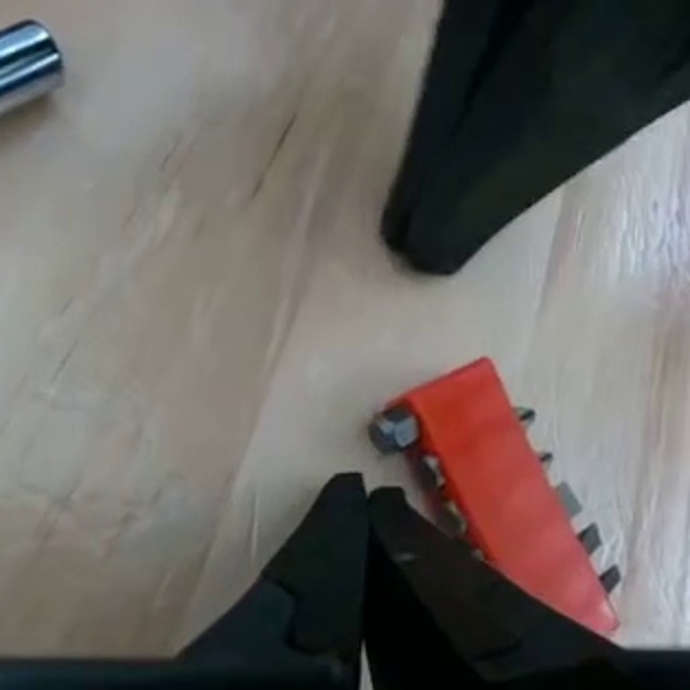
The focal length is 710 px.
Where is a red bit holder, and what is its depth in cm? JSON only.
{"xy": [454, 423], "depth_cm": 10.9}
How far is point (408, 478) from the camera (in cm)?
11.4
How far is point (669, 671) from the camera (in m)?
0.035
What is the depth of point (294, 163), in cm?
11.9
